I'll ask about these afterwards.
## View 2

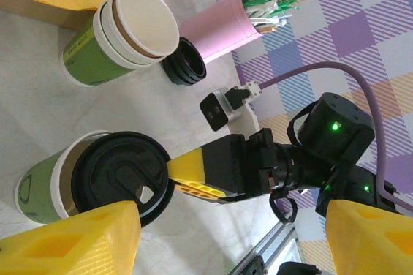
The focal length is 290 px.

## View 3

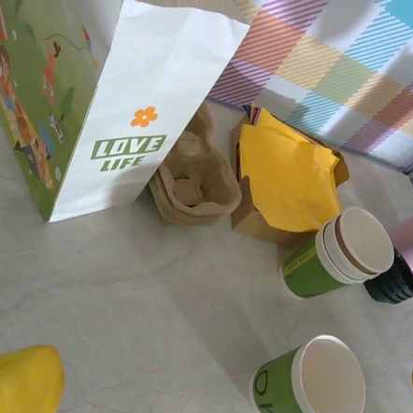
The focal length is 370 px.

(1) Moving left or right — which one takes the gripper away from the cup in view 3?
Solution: left
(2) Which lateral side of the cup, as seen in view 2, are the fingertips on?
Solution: right
